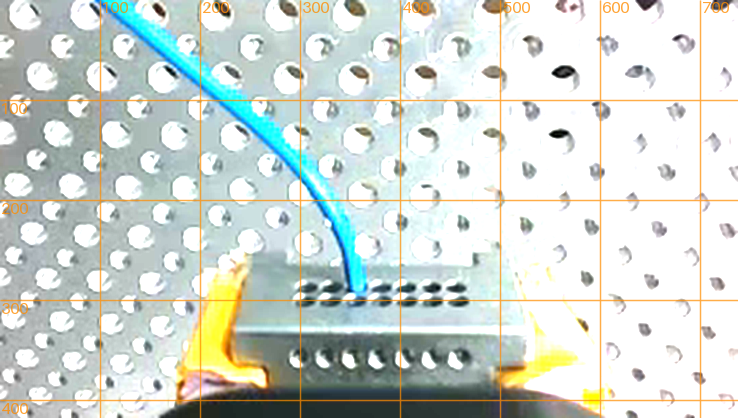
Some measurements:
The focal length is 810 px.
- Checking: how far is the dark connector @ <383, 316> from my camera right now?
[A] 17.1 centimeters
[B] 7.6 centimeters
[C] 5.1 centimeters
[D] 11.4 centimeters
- D
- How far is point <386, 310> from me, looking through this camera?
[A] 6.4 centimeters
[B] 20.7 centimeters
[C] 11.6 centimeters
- C
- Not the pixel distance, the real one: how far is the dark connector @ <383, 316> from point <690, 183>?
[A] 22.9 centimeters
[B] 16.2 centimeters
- B
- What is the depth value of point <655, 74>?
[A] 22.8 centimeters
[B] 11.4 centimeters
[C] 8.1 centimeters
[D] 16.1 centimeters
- A
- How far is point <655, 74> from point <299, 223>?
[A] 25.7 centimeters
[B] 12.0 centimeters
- B
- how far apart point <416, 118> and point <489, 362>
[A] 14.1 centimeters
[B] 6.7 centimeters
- A
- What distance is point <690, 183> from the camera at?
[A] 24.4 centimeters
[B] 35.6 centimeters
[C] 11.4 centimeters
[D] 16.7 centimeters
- A
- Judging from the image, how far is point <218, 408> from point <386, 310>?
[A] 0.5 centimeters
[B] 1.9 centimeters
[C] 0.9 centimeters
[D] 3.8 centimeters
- D
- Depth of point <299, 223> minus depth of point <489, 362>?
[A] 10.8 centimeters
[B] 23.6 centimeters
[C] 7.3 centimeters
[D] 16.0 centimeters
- D
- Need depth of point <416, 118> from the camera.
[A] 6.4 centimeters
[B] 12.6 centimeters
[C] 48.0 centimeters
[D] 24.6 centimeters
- D
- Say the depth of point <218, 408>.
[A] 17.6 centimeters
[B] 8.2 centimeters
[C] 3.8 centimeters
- B
